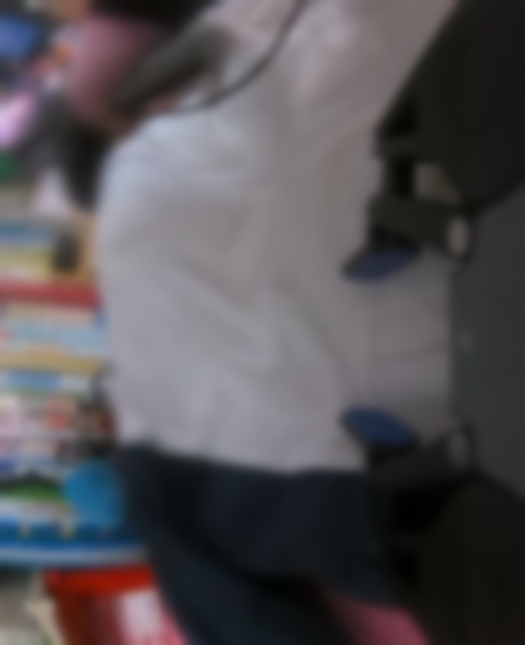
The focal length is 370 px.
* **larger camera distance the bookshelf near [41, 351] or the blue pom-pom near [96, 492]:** The bookshelf
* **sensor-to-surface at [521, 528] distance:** 3.7 cm
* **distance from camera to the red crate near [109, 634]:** 26.9 cm
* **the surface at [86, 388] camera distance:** 44.1 cm
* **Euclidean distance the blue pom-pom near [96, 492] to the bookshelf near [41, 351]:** 20.8 cm
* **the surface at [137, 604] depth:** 30.5 cm
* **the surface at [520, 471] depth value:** 4.0 cm
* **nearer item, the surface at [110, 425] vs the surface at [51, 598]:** The surface at [51, 598]
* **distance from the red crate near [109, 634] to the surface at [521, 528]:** 45.0 cm
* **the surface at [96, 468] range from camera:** 33.9 cm
